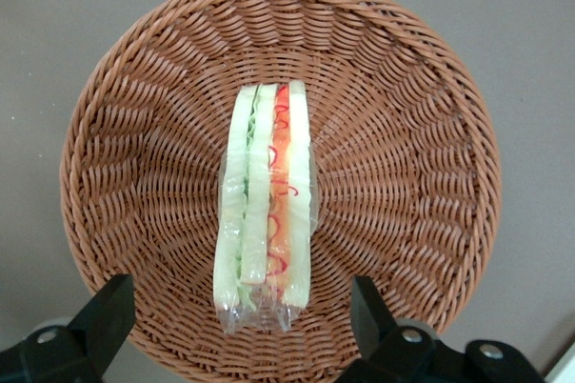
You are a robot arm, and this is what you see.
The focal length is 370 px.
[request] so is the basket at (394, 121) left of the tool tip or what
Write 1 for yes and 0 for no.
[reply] 0
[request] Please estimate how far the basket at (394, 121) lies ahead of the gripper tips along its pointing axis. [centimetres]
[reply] 12.5cm.
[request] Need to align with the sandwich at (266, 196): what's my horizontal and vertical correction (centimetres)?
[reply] Right: 0.9cm; up: 2.8cm.
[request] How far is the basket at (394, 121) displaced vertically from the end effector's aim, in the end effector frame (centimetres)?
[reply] Up: 6.4cm.
